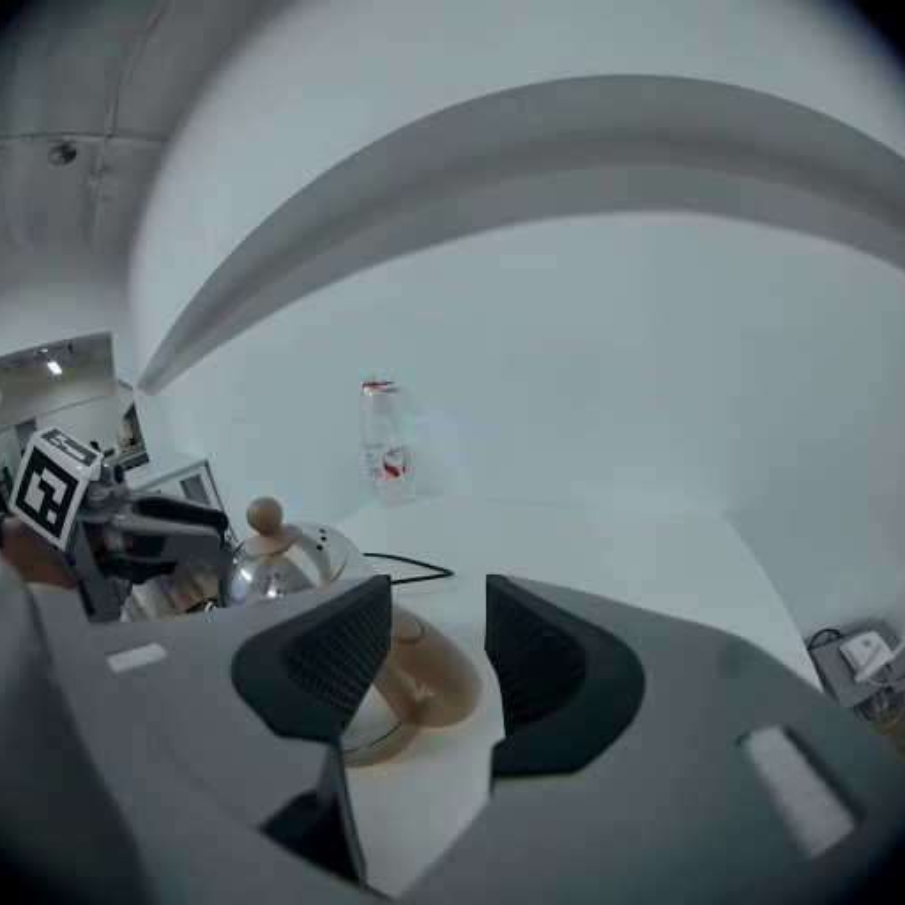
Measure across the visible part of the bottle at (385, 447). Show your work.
True size ≈ 29.2 cm
Opposite edges: (374, 379), (394, 503)
Size in pixels = sqrt((394 - 374)^2 + (503 - 379)^2) = 126 px
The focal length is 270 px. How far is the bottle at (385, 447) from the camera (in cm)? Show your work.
Distance from the camera = focal length * true size / size in pixels = 270 * 29.2 / 126 = 62.6 cm
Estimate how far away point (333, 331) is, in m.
0.621
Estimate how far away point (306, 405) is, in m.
0.756
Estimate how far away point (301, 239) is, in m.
0.537
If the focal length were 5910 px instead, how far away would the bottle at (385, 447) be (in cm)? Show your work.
Distance from the camera = focal length * true size / size in pixels = 5910 * 29.2 / 126 = 1369.6 cm
